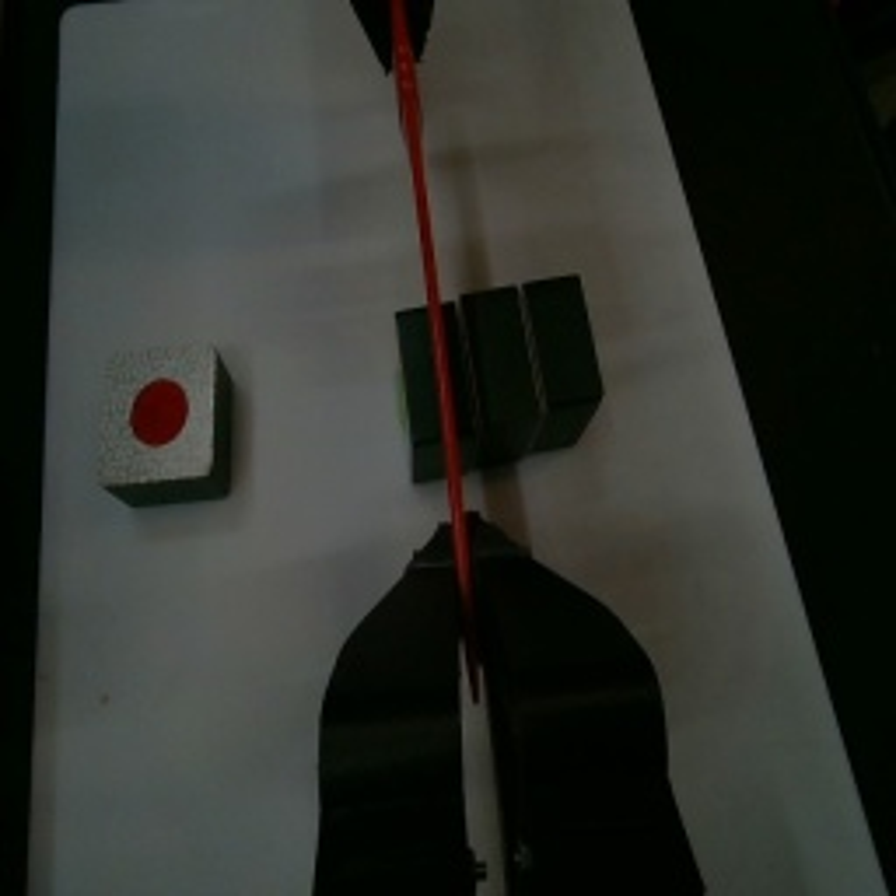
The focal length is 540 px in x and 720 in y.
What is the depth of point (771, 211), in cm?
21.4
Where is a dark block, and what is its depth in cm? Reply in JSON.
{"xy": [568, 365], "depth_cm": 15.2}
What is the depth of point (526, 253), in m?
0.210
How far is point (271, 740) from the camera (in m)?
0.164
